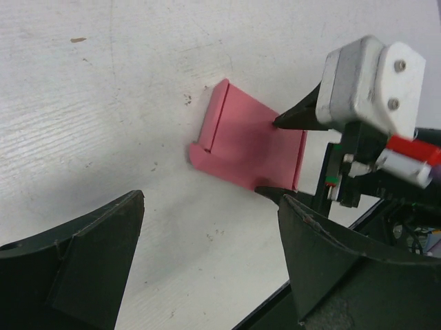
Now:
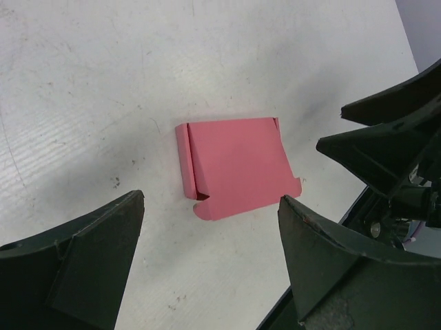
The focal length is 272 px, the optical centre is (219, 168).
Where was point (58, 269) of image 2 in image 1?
on the gripper
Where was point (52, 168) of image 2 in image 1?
[139, 67]
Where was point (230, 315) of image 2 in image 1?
[258, 266]
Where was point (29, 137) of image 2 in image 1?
[128, 34]
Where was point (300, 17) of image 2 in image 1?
[362, 13]
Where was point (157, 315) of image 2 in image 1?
[195, 240]
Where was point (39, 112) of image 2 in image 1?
[141, 15]
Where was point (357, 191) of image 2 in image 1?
hidden
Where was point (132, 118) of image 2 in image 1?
[213, 49]
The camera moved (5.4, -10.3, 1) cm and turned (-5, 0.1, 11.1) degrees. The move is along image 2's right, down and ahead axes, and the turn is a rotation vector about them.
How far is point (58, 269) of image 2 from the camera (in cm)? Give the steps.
Same point in image 1: it moves with the camera, so can't triangulate
Depth ≈ 7.2 cm
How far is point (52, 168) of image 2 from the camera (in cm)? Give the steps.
Same point in image 1: (139, 67)
Lens distortion: small
Corrected for the turn = (139, 67) rotated by (5, -0.1, -11.1) degrees = (115, 57)
Disparity in y = 57 − 168 = -111 px
Pixels from centre = 57 − 168 = -111 px
Depth = (focal length × move down − pixels from centre × move ahead) ÷ disparity = (272 × (-10.3) − (-111) × 1) ÷ (-111) = (-2801.6 − (-111)) ÷ (-111) = -2690.6 ÷ (-111) = 24.2 cm
